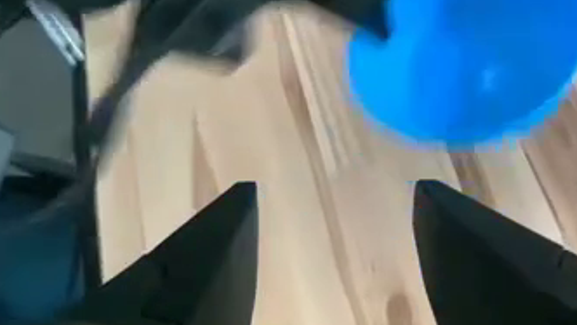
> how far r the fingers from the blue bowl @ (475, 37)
It's 23.4 centimeters.
